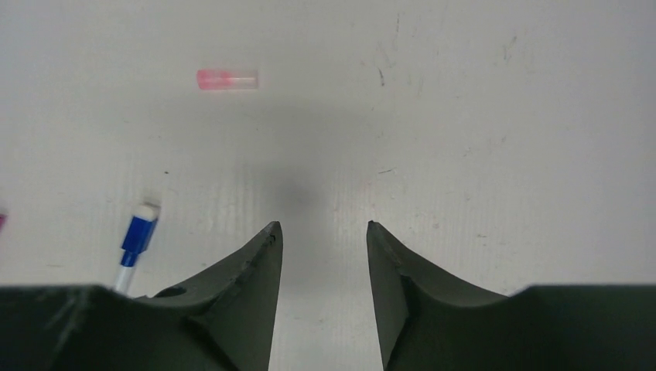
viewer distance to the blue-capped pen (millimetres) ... 224
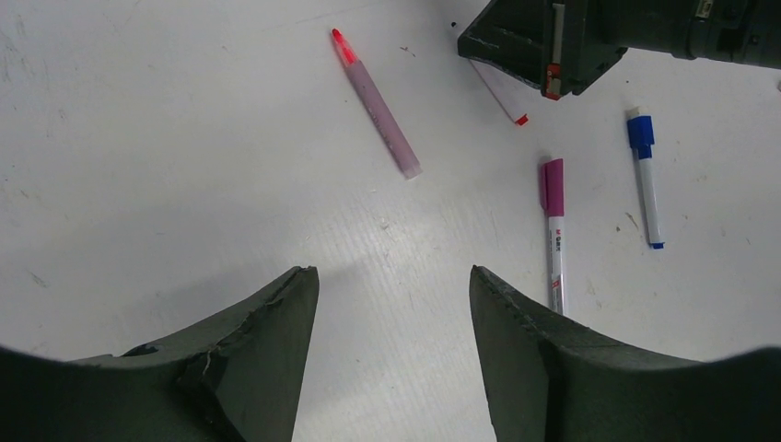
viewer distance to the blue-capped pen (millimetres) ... 307
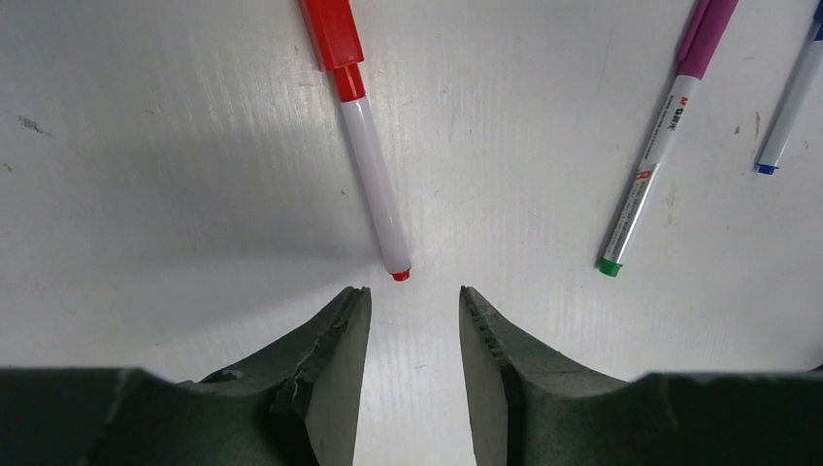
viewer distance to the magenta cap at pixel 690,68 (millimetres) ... 185
